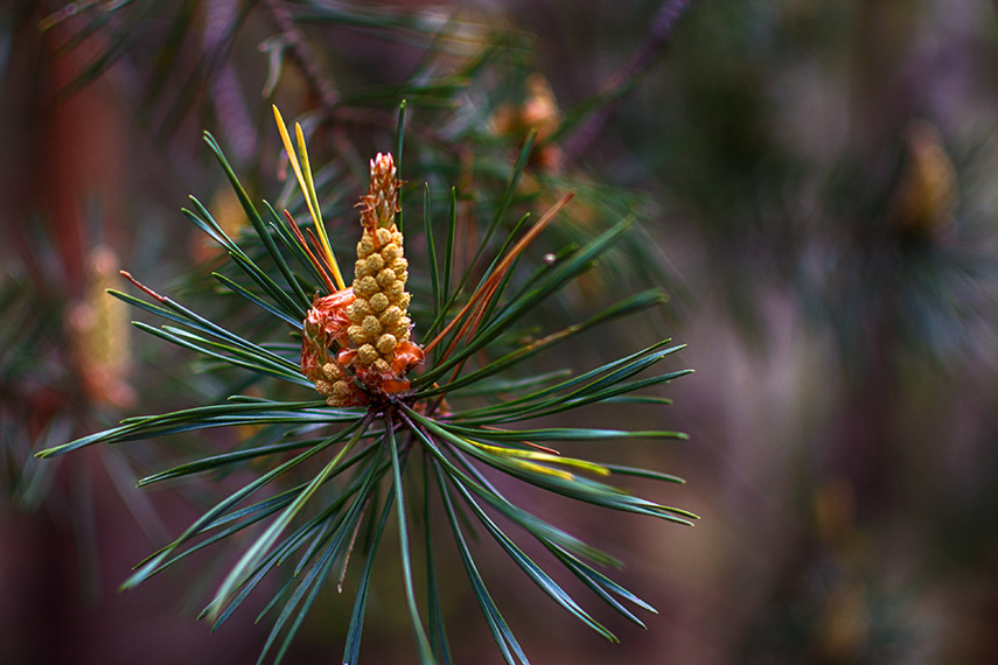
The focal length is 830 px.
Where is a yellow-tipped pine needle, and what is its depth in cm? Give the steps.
Pixel: (307, 189)
Opposite edges: (274, 105), (340, 289)
Size in the image = √((340 − 274)² + (289 − 105)²) = 195 px
Actual size ≈ 2.7 cm
Depth = focal length × actual size / size in the image = 830 × 2.7 / 195 = 11.5 cm
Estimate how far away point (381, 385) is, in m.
0.121
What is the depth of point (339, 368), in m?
0.120
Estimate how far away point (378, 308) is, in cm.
11.7
